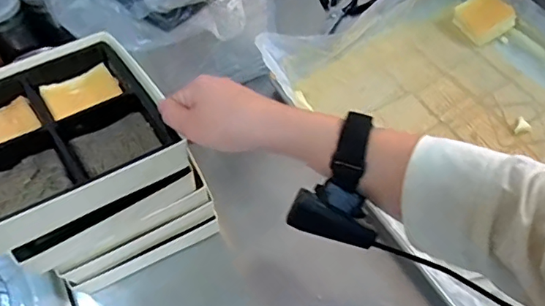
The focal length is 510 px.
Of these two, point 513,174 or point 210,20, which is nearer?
point 513,174

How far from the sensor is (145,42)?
1.974 feet

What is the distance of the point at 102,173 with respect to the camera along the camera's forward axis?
45.8cm

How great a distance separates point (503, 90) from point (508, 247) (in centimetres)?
44.8

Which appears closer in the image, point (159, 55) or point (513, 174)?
point (513, 174)

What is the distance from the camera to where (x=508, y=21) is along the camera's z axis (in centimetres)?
75.9

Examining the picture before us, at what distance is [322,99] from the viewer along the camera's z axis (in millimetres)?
742

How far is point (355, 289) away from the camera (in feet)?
1.922

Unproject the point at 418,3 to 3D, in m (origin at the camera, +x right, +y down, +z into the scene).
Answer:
(0.229, -0.234, 0.801)

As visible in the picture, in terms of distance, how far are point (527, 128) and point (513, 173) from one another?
37.0 centimetres

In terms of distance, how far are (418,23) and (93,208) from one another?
56.1 centimetres

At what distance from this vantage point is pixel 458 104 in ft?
2.319

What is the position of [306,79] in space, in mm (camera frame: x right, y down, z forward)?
(52, -107, 760)

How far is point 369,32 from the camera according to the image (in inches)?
30.82

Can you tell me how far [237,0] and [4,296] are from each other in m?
0.415

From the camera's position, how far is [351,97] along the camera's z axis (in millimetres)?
741

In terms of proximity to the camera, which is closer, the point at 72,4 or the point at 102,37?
the point at 102,37

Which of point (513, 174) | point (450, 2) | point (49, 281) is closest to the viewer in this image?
point (513, 174)

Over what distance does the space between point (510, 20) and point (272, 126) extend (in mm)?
531

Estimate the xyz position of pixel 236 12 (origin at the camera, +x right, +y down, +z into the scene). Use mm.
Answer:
(-40, -166, 634)

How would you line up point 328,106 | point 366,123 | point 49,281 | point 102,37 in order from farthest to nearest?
1. point 328,106
2. point 49,281
3. point 102,37
4. point 366,123

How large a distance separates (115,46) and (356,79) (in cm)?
35.2

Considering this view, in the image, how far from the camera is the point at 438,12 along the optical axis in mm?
809
